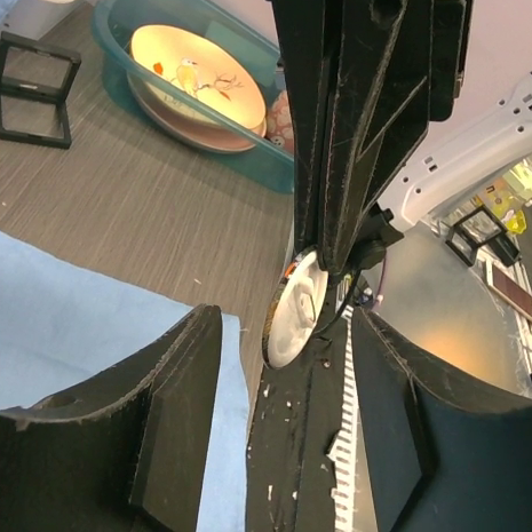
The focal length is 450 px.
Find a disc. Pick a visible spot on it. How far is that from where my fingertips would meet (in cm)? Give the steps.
Where the fingertips would meet: pixel (284, 315), depth ≈ 14.9 cm
Disc: pixel (298, 302), depth ≈ 14.1 cm
Ahead = object depth - fingertip depth = 14.1 - 14.9 = -0.8 cm
Right of the fingertips ≈ 0.4 cm
Down from the fingertips ≈ -0.5 cm
Straight-line distance = √(ahead² + right² + down²) = √((-0.8)² + 0.4² + (-0.5)²) = 1.0 cm
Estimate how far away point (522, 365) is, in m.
0.783
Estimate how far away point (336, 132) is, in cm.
13.8
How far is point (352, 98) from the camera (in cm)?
13.5
